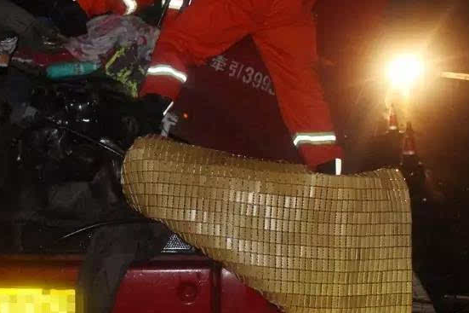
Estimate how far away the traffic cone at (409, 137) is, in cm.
643.0
